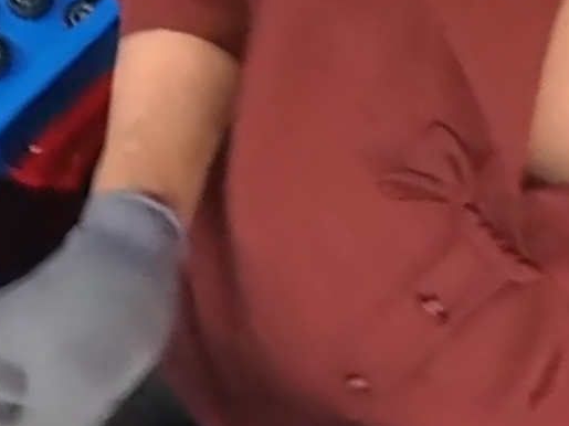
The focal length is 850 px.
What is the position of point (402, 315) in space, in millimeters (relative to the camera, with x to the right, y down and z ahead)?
(45, 39, 330)

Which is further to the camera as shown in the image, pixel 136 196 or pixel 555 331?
pixel 136 196

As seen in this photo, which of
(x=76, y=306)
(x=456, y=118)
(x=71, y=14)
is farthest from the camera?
(x=71, y=14)

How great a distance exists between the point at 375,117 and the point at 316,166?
0.137 feet

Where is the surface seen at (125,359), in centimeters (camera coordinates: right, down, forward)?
(-6.0, 5.5, 31.5)

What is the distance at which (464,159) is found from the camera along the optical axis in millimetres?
265

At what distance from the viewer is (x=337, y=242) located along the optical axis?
1.121ft

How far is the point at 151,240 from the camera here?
13.36 inches

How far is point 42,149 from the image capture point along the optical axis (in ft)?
2.27

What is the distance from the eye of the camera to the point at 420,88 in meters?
0.27

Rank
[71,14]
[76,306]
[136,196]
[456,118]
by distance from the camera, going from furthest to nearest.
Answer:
1. [71,14]
2. [136,196]
3. [76,306]
4. [456,118]

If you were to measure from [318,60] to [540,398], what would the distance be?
13.5 centimetres

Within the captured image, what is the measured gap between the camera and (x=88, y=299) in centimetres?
31.7

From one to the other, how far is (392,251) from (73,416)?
0.13 m

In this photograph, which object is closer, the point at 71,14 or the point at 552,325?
the point at 552,325

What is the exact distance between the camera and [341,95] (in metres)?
0.30

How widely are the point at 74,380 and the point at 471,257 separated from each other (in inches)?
5.69

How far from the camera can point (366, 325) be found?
35.2 centimetres

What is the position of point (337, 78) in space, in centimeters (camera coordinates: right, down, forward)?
(1.8, -4.6, 29.8)

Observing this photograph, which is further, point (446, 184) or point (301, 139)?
point (301, 139)

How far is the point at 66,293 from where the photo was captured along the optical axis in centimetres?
31.8

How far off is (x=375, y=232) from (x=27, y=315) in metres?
0.13

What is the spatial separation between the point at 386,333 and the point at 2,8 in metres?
0.51
